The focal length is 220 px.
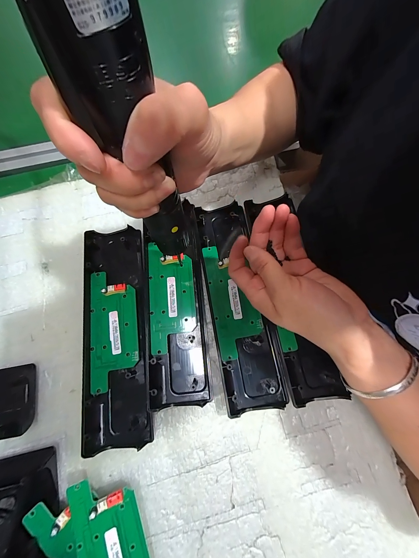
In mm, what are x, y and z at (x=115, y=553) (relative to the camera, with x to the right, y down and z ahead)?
(-85, 247, 199)

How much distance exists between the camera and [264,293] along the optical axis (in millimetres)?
193

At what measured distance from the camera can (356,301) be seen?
0.587 feet

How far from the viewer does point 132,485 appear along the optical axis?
226 millimetres

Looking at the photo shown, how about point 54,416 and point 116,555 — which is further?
point 54,416

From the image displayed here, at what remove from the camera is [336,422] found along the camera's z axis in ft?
0.779

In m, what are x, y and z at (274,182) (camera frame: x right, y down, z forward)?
(0.095, -0.142, 0.324)

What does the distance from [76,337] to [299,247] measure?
10.58 inches

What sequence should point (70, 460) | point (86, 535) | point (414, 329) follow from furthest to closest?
point (70, 460) > point (86, 535) > point (414, 329)

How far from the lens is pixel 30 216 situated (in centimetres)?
30.9

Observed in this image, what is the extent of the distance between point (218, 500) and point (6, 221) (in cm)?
42.9

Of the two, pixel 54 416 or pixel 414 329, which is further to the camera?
pixel 54 416

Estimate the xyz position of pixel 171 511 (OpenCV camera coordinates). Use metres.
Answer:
(-0.038, 0.233, 0.221)

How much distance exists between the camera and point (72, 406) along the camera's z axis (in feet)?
0.805

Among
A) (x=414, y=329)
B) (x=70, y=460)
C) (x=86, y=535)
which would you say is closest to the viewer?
(x=414, y=329)

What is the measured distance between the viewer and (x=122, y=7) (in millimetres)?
77

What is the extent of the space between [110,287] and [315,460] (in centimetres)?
29.4

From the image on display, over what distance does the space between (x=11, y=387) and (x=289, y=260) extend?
0.328 metres

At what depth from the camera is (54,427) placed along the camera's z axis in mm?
242

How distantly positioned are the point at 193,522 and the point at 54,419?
0.588 ft

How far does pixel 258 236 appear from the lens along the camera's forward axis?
200 mm

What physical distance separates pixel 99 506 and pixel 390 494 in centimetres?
28.5
